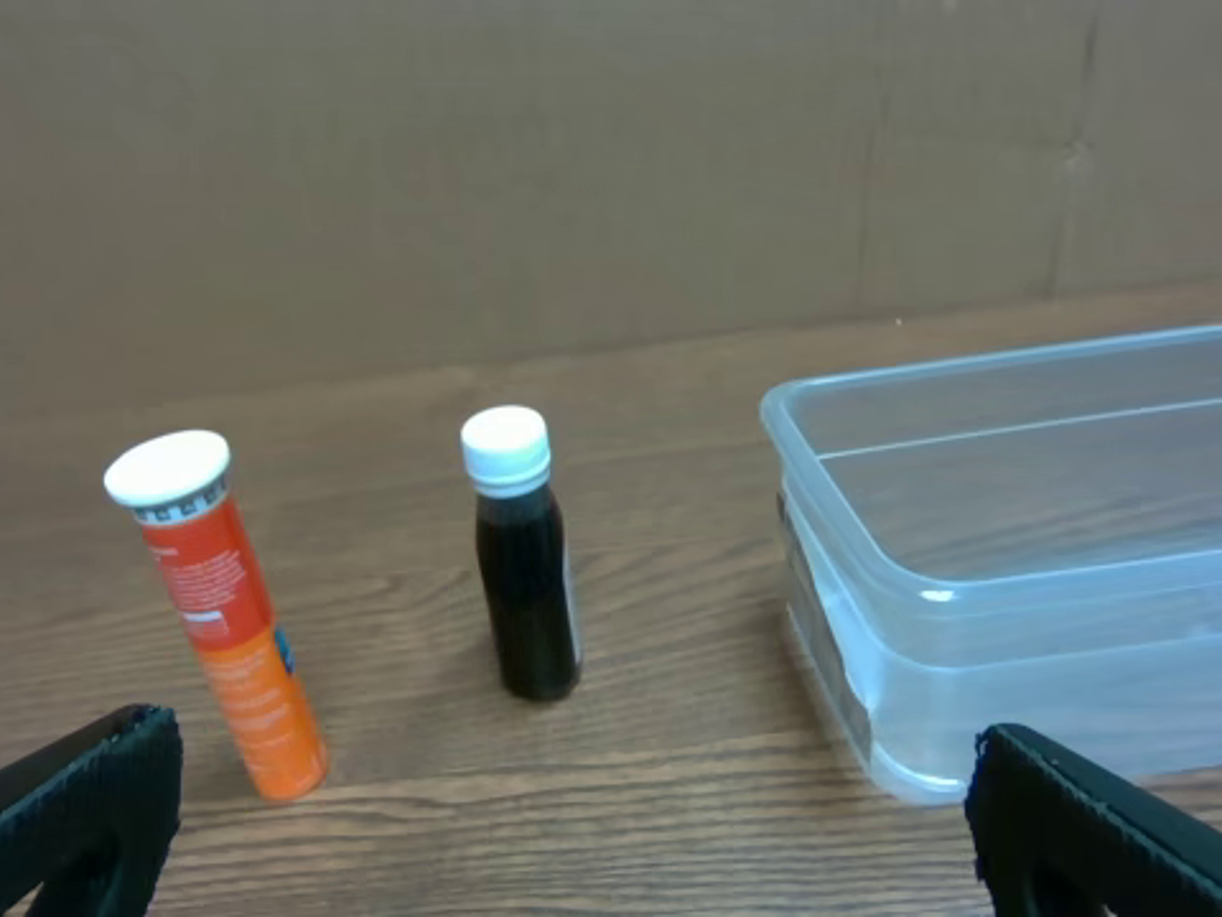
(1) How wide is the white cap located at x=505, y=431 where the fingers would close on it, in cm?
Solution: 2.9cm
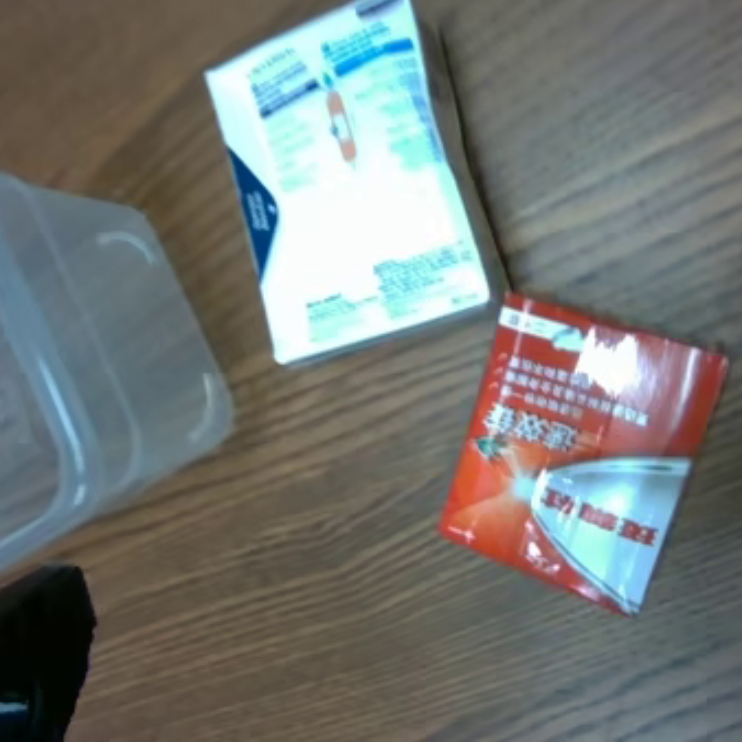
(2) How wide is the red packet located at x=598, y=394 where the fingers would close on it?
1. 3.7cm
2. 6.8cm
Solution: 2
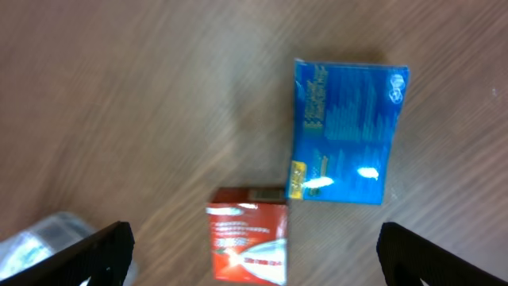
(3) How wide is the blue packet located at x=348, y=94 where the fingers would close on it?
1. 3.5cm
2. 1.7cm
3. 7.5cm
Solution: 3
